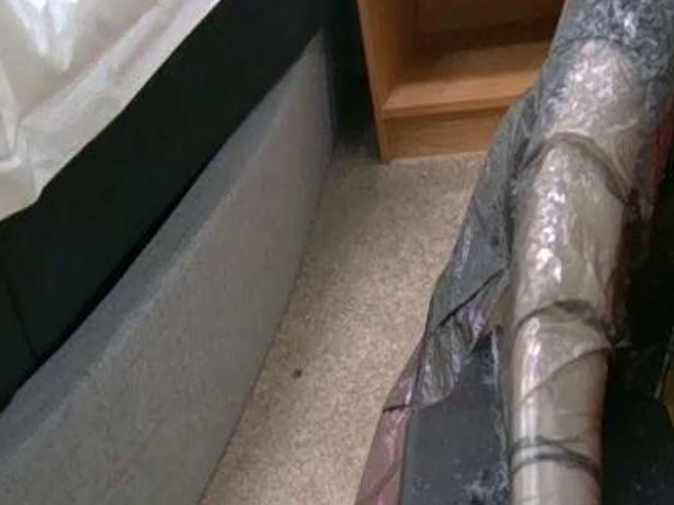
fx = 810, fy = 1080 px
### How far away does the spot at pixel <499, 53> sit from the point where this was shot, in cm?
Approx. 132.1 centimeters.

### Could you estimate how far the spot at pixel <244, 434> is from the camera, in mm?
Approx. 861 millimeters.

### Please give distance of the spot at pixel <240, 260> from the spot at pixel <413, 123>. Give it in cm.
Approx. 44.0 centimeters.

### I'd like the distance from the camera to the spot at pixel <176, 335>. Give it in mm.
Approx. 756 millimeters.

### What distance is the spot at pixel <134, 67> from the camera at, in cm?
Approx. 67.0 centimeters.

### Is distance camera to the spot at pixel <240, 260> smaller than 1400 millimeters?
Yes.

